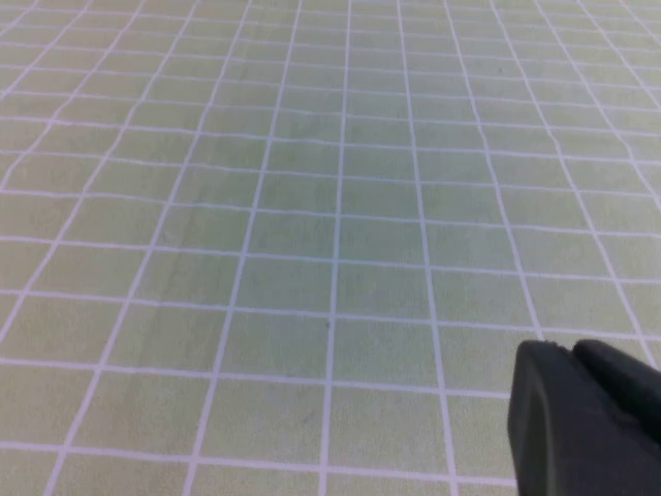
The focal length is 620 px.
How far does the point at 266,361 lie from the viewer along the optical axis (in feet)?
0.952

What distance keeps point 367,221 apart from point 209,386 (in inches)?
5.85

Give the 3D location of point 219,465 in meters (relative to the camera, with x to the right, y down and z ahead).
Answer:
(-0.043, 0.083, 0.248)

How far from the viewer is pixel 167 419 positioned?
264 millimetres

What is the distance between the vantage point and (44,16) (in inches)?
24.18

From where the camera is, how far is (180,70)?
53.1 centimetres

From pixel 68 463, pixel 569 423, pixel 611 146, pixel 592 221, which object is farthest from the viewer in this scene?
pixel 611 146

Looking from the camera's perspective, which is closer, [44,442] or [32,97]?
[44,442]

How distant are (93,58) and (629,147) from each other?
43.9cm

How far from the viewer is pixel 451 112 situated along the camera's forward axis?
49.2 centimetres

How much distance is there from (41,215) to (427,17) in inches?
17.98

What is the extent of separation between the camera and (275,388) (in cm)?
27.8

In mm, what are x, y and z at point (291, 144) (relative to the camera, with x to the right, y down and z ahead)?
(-25, -80, 445)

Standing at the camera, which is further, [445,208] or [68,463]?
[445,208]

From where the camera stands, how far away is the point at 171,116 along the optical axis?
0.469 meters

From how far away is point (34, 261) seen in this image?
0.337m

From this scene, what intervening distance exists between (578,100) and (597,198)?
0.146 m

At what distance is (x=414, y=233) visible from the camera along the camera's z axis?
370 millimetres

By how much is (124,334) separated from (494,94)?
14.39 inches

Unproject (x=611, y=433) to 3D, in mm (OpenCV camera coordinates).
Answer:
(36, 22, 79)

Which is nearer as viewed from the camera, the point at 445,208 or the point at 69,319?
the point at 69,319

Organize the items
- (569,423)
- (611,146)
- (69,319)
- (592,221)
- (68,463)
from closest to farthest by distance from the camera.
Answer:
(569,423) → (68,463) → (69,319) → (592,221) → (611,146)

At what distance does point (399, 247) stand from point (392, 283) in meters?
0.032
